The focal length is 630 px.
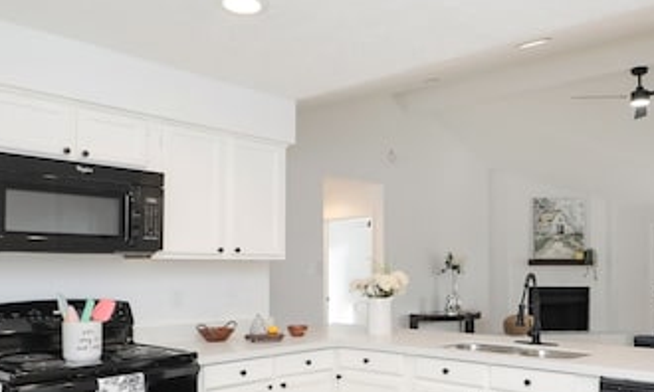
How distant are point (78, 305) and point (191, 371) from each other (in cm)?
77

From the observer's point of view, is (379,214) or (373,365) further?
(379,214)

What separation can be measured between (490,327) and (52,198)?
6.39 metres

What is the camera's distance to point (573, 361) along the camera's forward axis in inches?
107

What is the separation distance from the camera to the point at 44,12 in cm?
282

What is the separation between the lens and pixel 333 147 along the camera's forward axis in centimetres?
604

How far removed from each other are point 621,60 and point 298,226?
3.00m

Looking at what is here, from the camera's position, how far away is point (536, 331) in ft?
10.7

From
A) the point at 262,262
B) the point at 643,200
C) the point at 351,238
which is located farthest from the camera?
the point at 643,200

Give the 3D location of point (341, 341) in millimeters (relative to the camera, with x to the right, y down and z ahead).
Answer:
(94, 856, 3616)

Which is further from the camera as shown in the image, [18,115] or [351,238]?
[351,238]

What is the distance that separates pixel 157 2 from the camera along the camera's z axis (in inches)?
105

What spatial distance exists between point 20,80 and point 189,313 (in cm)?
154

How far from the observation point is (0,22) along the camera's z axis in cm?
291

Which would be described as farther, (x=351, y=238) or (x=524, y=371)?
(x=351, y=238)

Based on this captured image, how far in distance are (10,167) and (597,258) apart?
7562mm

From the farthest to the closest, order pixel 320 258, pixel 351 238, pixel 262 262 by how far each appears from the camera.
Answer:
pixel 351 238 → pixel 320 258 → pixel 262 262

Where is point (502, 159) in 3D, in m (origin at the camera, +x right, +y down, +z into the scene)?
(2.29, -0.46, 8.09)

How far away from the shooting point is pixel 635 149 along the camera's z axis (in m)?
6.83

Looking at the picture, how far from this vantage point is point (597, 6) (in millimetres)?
2586

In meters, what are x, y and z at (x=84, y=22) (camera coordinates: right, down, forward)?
(-1.03, -0.73, 2.91)

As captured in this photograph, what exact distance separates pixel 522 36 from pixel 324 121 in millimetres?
3133

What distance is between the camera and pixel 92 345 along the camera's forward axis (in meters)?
2.82
